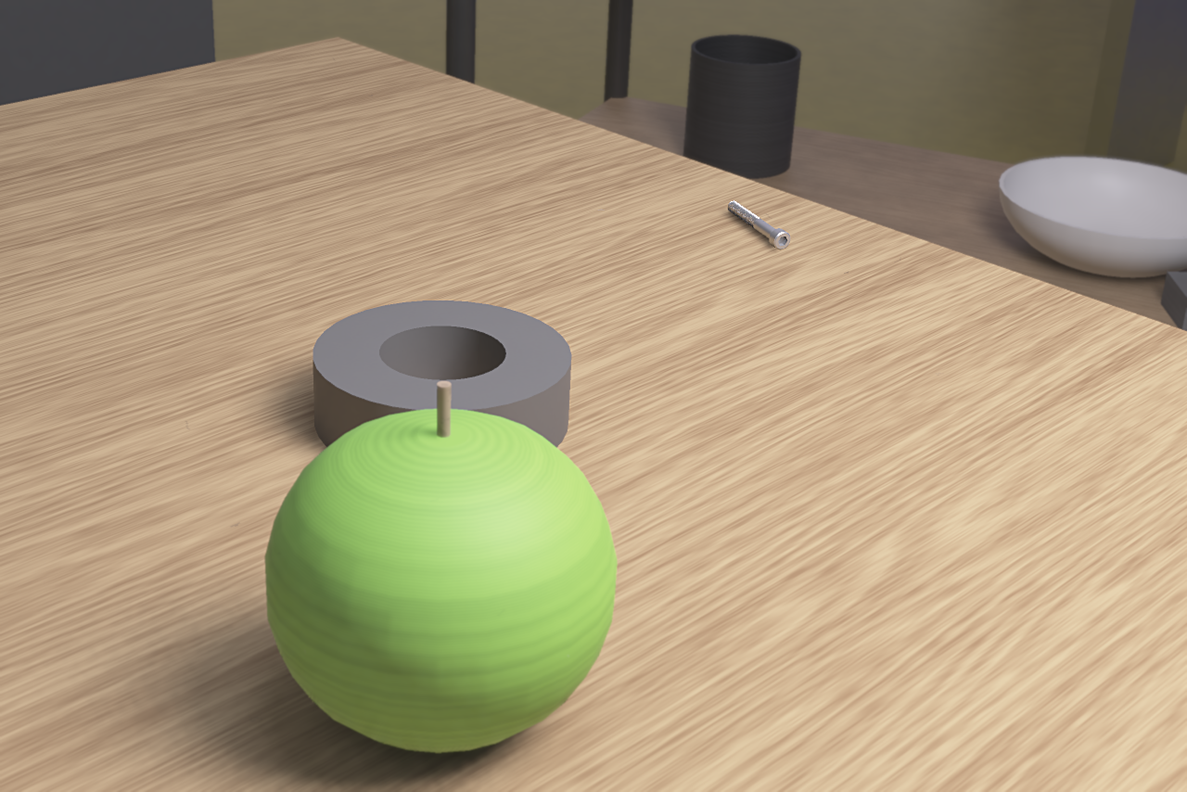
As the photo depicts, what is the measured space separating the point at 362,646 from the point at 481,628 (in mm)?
21

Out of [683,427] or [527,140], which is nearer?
[683,427]

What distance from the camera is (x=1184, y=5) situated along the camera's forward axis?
10.457 feet

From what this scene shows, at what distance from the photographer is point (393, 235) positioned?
1.863 ft

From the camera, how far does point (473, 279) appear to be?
0.538 m

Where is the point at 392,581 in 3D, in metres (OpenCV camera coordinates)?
(-0.034, 0.031, 0.301)

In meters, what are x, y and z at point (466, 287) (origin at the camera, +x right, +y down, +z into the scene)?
(-0.038, -0.032, 0.532)

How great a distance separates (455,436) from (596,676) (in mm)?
68

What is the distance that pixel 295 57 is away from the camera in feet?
2.428

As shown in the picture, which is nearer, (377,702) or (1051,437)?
(377,702)

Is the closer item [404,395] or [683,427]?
[404,395]

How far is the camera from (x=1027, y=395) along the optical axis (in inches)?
19.08

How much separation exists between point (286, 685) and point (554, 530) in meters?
0.075

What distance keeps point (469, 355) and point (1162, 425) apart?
0.608 feet

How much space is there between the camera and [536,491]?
0.313m

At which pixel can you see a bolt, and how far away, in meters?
[760, 225], 0.579 meters

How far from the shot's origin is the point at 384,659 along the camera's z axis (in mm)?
303

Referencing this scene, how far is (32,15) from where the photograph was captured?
785mm
